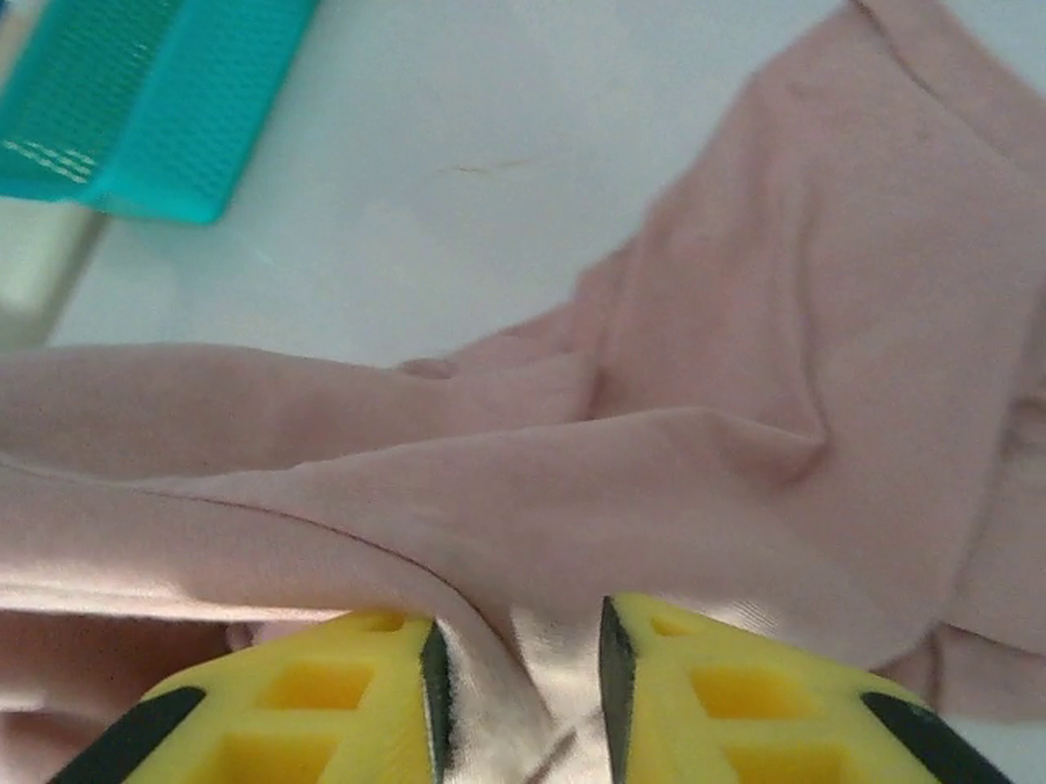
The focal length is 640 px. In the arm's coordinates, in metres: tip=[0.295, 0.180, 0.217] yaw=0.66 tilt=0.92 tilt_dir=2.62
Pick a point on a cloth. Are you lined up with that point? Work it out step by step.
Cloth: pixel (772, 425)
Going straight down, the gripper lands at: (529, 621)
Offset right in the picture ≈ 0.023 m
Offset up in the picture ≈ 0.078 m
Picture right, in the arm's axes = (cos(yaw), sin(yaw)) = (cos(0.66), sin(0.66)) = (0.790, 0.613)
Picture up, in the arm's axes = (-sin(yaw), cos(yaw)) = (-0.613, 0.790)
Move = offset right * picture right + offset up * picture up = 0.023 * (0.790, 0.613) + 0.078 * (-0.613, 0.790) = (-0.030, 0.076) m
Target = tip + move = (0.295, 0.180) + (-0.030, 0.076) = (0.265, 0.256) m
Length of the move = sqrt((-0.030)^2 + 0.076^2) = 0.082 m
Lined up (within 0.02 m)? 0.082 >= 0.02, so no
